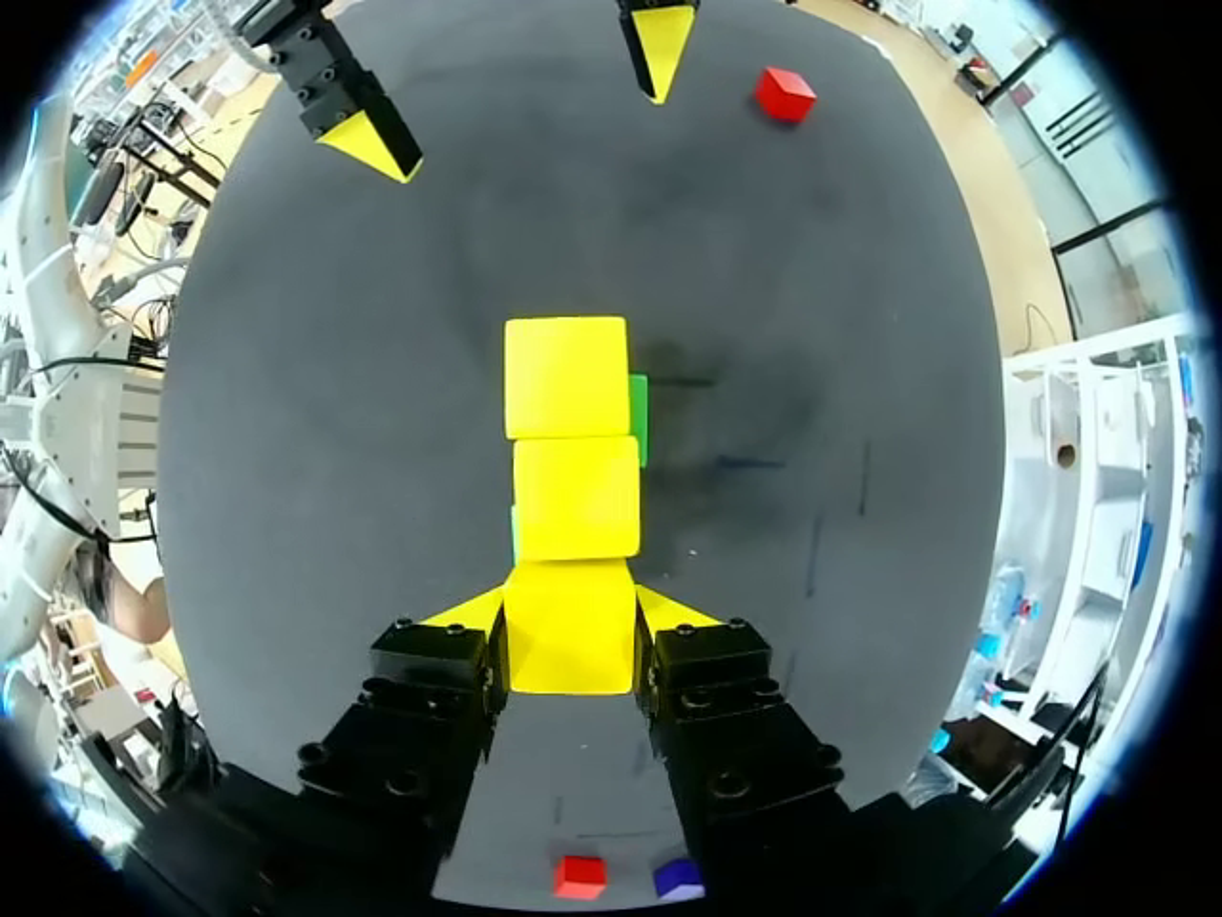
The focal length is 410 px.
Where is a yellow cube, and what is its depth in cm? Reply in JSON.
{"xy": [566, 363], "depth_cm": 9.7}
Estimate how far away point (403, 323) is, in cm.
18.5
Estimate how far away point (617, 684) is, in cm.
8.6
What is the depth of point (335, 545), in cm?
18.2
